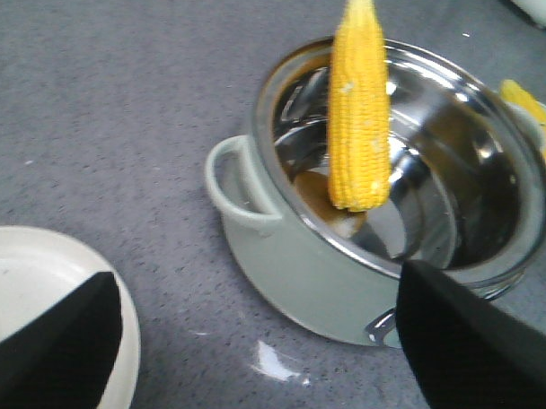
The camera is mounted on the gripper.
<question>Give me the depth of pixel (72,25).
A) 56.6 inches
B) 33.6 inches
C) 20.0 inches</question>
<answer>C) 20.0 inches</answer>
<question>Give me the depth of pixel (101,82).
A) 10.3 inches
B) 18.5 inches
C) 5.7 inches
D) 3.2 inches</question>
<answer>B) 18.5 inches</answer>
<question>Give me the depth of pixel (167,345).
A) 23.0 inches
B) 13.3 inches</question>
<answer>B) 13.3 inches</answer>
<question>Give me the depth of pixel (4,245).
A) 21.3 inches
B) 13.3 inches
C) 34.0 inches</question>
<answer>B) 13.3 inches</answer>
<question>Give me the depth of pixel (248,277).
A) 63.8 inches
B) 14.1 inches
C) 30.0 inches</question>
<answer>B) 14.1 inches</answer>
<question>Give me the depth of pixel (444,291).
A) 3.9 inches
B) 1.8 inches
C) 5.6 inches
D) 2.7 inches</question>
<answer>A) 3.9 inches</answer>
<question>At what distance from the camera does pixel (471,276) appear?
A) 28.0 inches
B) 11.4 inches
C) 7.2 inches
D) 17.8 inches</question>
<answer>B) 11.4 inches</answer>
